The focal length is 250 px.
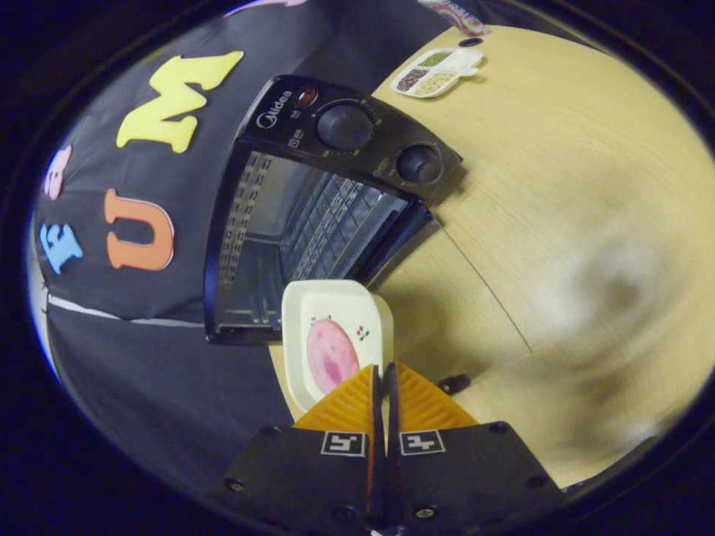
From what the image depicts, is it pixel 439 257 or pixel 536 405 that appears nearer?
pixel 536 405

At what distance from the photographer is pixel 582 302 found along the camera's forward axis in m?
0.116

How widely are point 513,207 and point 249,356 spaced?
98.5cm

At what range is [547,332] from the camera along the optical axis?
13.6 centimetres

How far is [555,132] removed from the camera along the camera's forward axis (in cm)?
12.6

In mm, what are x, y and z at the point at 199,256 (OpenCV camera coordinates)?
(-518, -46, 655)

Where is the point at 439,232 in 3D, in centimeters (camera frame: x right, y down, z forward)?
(8.5, -4.3, 23.8)

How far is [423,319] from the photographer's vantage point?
0.795 ft

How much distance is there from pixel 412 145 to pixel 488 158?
9.3 centimetres

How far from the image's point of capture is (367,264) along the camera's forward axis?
28.5 centimetres

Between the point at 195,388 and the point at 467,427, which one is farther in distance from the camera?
the point at 195,388

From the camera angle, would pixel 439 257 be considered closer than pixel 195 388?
Yes

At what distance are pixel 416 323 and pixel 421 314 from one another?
0.043ft

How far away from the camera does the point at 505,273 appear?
17.5 cm

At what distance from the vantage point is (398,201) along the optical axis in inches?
9.33

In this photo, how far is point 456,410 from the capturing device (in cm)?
8.2

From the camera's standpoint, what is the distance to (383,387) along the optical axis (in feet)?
0.396

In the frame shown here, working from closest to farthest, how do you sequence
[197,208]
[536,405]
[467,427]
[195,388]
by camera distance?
1. [467,427]
2. [536,405]
3. [197,208]
4. [195,388]

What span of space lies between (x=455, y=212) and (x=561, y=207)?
0.109 meters

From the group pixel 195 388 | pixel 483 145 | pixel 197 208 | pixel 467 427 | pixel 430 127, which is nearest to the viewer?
pixel 467 427

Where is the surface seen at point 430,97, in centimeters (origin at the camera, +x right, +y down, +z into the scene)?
(9.9, -28.9, 25.5)

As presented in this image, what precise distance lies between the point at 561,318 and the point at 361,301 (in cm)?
15.8

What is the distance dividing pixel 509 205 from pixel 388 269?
0.545ft
